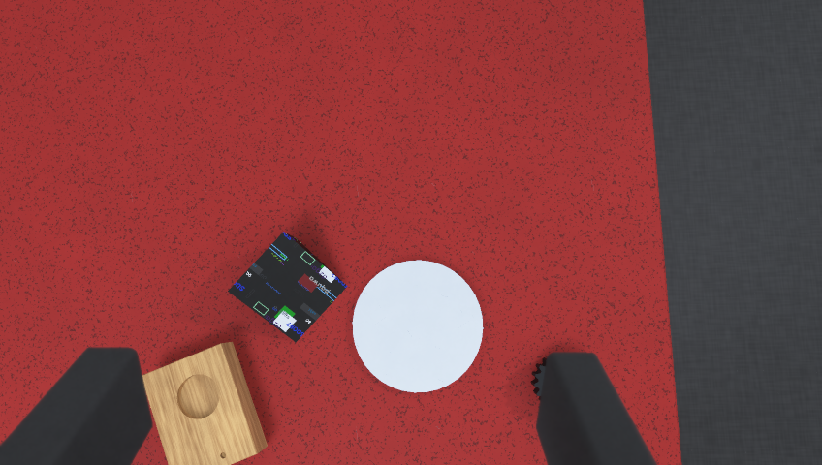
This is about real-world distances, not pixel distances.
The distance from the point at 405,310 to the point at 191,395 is 17.4 cm.
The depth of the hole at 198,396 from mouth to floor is 0.6 cm.
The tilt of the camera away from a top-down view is 9°.
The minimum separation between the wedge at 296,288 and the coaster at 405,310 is 1.3 cm.
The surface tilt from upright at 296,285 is 59°.
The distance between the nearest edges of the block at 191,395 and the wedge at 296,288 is 3.4 cm.
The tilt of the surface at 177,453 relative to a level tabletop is 0°.
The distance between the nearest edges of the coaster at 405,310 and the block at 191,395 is 9.1 cm.
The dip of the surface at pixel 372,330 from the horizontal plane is 0°.
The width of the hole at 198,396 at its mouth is 3.2 cm.
